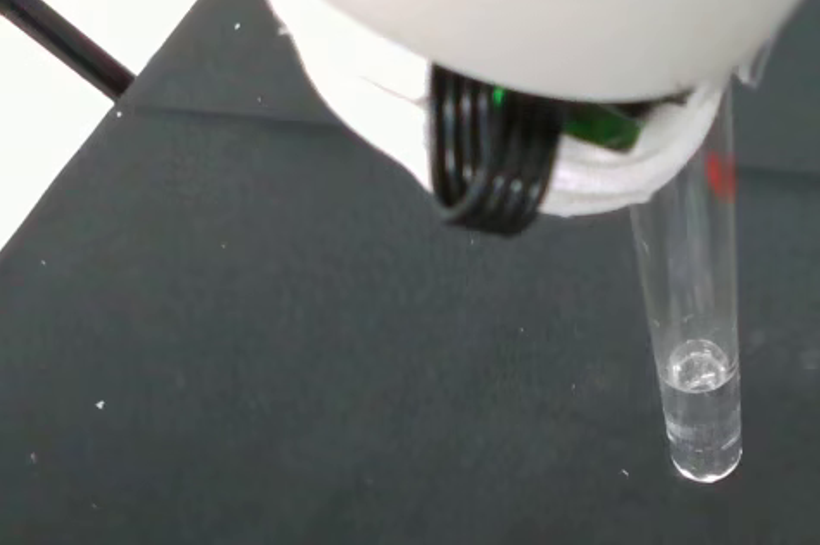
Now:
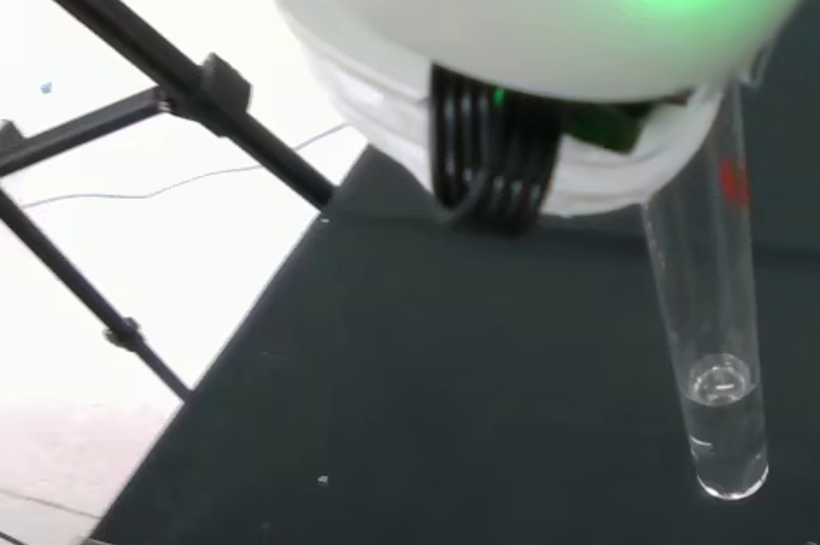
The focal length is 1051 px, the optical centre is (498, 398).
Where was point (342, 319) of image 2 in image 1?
[135, 226]
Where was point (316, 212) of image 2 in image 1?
[110, 104]
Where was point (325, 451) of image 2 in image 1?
[107, 373]
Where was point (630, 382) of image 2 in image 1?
[448, 297]
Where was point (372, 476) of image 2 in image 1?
[158, 402]
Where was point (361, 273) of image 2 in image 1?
[160, 174]
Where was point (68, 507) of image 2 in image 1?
out of view
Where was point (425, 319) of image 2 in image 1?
[228, 227]
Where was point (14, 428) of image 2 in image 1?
out of view
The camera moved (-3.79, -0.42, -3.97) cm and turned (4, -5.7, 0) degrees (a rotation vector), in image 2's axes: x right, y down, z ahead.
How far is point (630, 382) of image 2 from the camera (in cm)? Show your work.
Match in image 1: (448, 297)
Lens distortion: small
Corrected for the turn = (448, 297) rotated by (-4, 5.7, 0) degrees = (553, 371)
Shift in x = 553 - 630 = -77 px
Pixels from centre = 553 - 498 = 55 px
Depth = (focal length × move right - pixels from centre × move ahead) / shift = (1051 × (-3.79) - 55 × (-3.97)) / (-77) = (-3983.29 - (-218.35)) / (-77) = -3764.94 / (-77) = 48.9 cm
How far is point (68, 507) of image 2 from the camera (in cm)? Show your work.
Match in image 1: out of view, so can't triangulate
Depth by eye ≈ 173.1 cm
